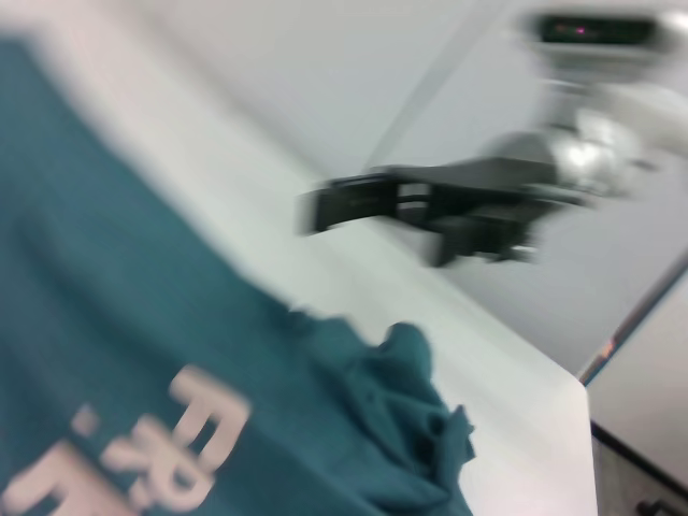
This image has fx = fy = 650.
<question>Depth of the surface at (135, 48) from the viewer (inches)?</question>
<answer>34.8 in</answer>
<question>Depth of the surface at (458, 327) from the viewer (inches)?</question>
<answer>28.6 in</answer>
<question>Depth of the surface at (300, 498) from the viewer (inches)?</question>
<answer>13.3 in</answer>
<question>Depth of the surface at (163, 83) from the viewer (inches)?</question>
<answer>33.1 in</answer>
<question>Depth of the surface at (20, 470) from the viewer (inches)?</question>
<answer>10.6 in</answer>
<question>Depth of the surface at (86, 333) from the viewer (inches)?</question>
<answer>13.9 in</answer>
